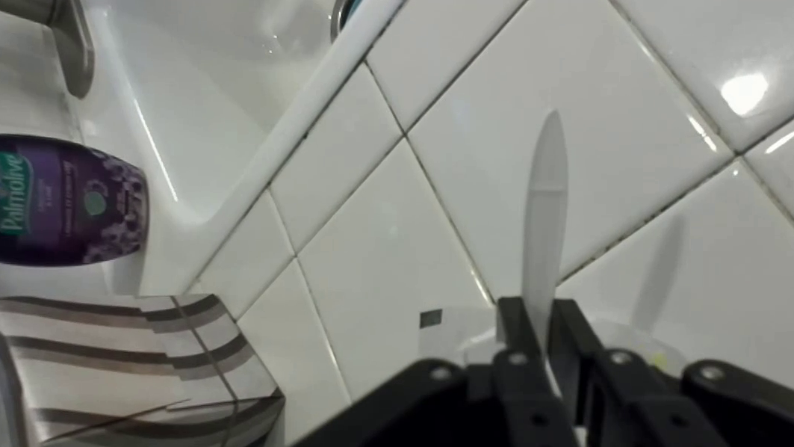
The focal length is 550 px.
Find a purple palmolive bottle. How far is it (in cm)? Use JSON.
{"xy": [51, 200], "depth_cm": 42.7}
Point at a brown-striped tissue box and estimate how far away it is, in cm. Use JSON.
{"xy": [126, 418], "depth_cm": 28.1}
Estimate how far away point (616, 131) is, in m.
0.216
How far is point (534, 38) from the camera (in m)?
0.240
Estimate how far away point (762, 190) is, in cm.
18.4
